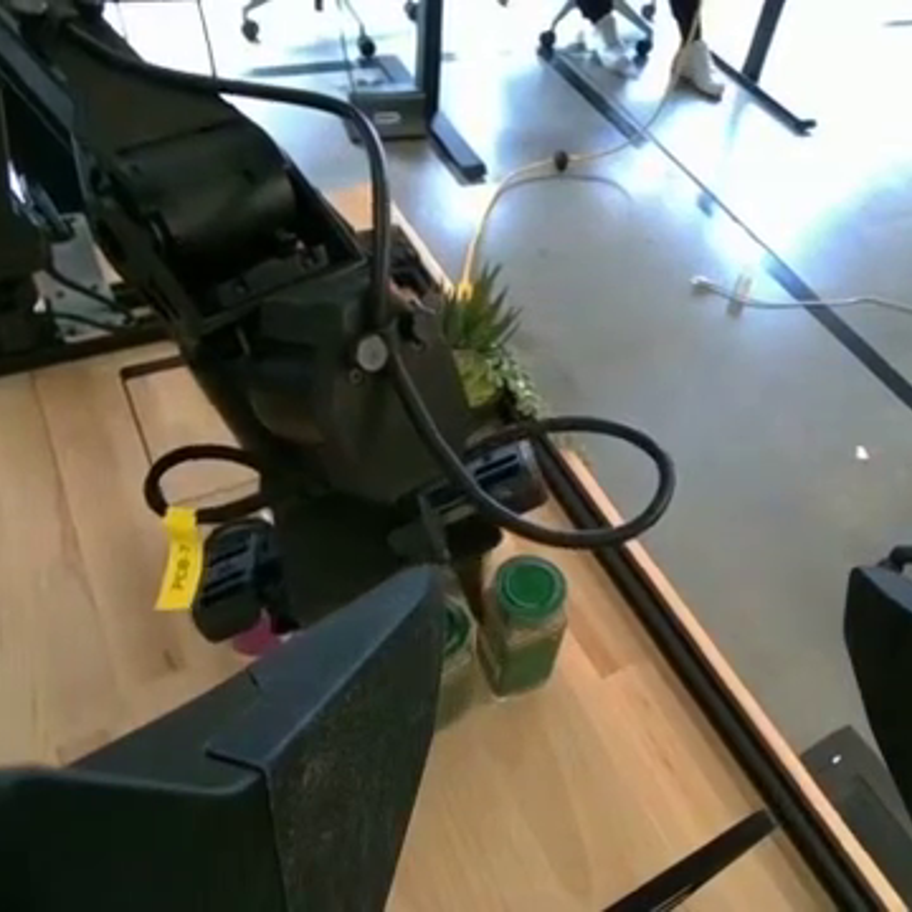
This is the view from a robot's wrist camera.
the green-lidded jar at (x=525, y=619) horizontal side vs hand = Left
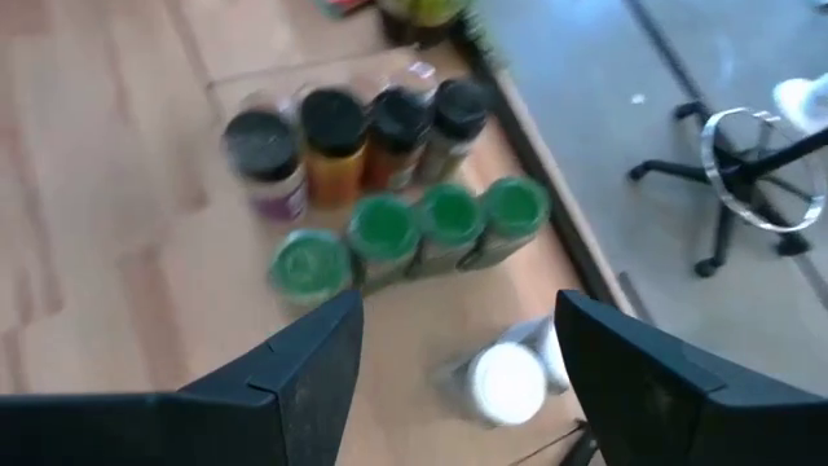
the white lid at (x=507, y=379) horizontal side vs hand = Right
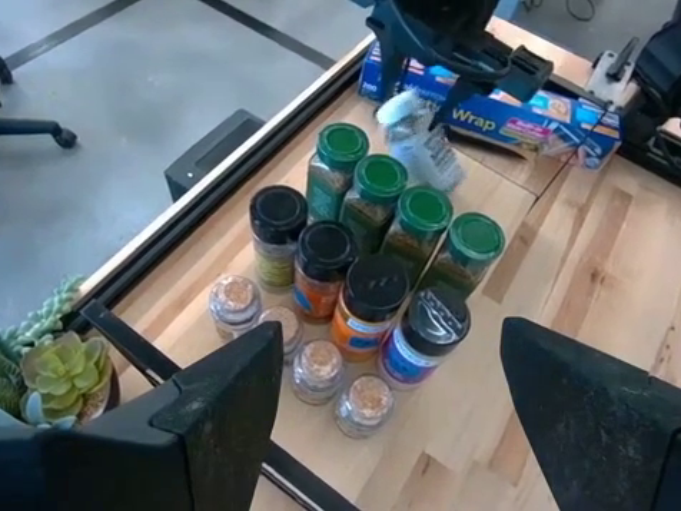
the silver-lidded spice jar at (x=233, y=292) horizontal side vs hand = Left
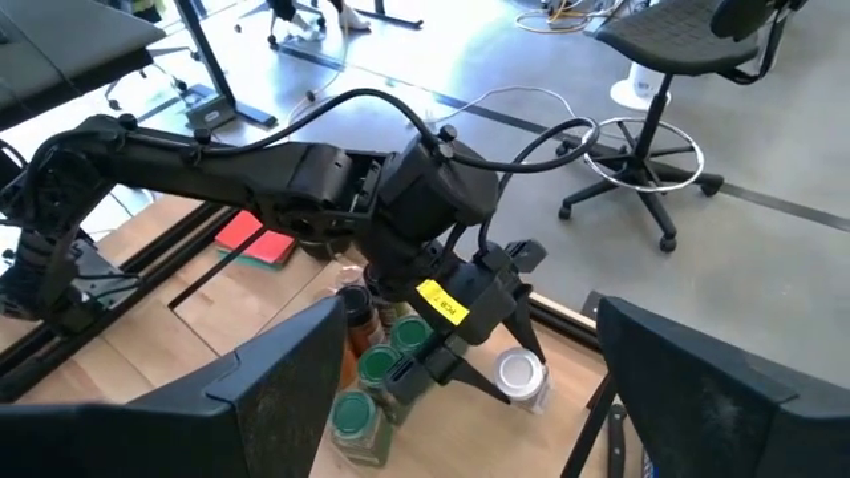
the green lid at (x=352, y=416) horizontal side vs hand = Left
